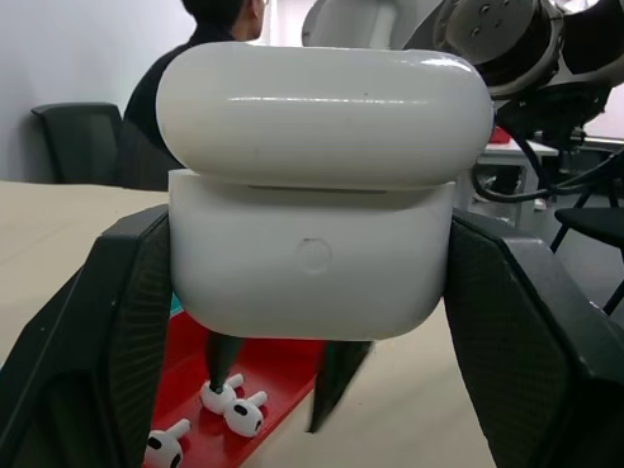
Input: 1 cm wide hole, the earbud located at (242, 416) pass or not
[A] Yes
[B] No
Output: [B]
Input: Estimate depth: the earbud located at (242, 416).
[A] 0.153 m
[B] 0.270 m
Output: [B]
